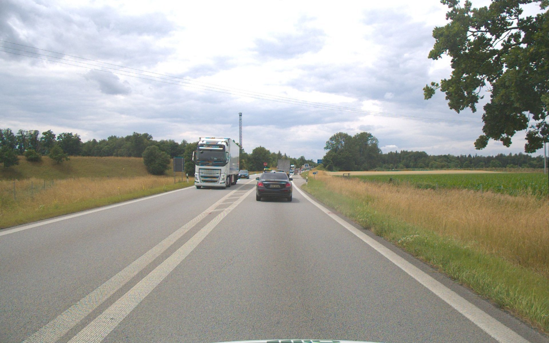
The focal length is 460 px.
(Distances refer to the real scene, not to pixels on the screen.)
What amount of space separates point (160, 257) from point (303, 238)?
345 centimetres

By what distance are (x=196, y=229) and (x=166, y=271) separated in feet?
15.6

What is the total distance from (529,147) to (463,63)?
2.31 m

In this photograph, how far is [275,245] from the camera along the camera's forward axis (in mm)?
9245

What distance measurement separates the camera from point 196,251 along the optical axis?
847 centimetres

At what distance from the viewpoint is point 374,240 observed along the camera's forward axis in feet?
33.4

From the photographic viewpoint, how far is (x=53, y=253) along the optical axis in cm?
822

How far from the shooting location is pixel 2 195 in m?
24.0

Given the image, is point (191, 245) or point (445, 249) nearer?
point (445, 249)

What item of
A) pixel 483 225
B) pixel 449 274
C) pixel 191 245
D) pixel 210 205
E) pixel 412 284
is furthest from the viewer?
pixel 210 205

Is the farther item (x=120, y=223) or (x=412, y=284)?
(x=120, y=223)

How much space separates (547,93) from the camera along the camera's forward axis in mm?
5474

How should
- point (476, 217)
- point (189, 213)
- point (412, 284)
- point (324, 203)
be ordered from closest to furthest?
point (412, 284) < point (476, 217) < point (189, 213) < point (324, 203)

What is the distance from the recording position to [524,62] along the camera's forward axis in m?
7.65

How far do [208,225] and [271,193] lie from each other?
9616 millimetres

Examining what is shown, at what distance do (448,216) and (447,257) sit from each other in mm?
6626

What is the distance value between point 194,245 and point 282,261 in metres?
2.45

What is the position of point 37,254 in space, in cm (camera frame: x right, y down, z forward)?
(-432, 146, 828)

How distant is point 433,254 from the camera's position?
8057mm

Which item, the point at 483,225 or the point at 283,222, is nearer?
the point at 483,225

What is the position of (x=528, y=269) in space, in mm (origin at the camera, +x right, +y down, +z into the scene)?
(4179, 1606, 7743)

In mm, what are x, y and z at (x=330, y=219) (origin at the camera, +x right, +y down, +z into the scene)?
(1611, 1514, 14454)

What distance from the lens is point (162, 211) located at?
16.4 m
